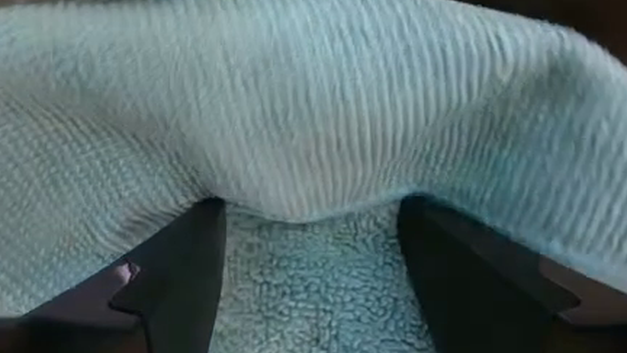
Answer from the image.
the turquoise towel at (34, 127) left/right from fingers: left by 0.060 m
